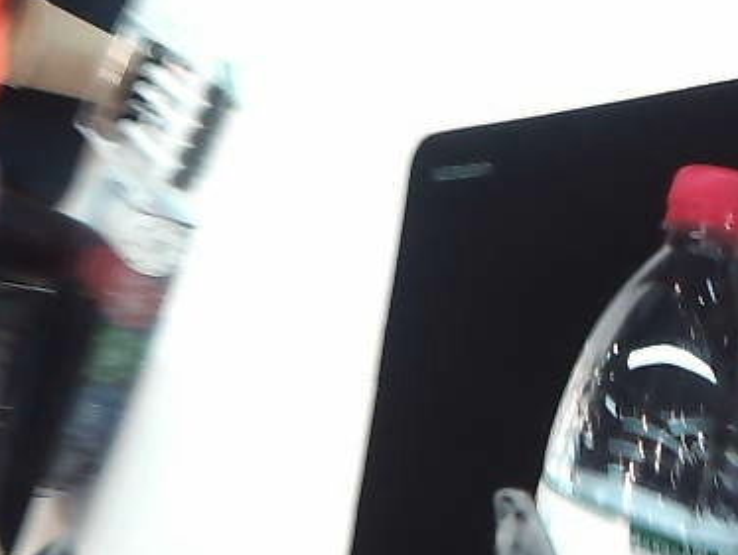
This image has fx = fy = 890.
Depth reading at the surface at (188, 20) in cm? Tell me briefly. The surface at (188, 20) is at a depth of 67.3 centimeters.
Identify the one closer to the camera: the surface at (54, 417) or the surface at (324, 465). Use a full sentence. Depth-wise, of the surface at (54, 417) and the surface at (324, 465), the nearer is the surface at (324, 465).
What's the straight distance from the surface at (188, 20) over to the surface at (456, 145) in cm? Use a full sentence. The actual distance between the surface at (188, 20) and the surface at (456, 145) is close to 33.7 centimeters.
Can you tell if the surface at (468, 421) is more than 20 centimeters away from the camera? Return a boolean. true
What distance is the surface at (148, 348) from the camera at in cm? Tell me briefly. The scene depth at the surface at (148, 348) is 60.6 centimeters.
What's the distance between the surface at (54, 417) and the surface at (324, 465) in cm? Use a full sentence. The actual distance between the surface at (54, 417) and the surface at (324, 465) is close to 22.7 centimeters.
